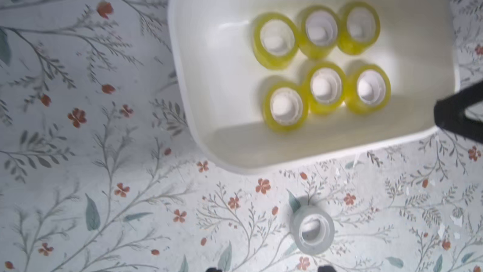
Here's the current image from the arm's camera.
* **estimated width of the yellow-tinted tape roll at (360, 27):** 5 centimeters
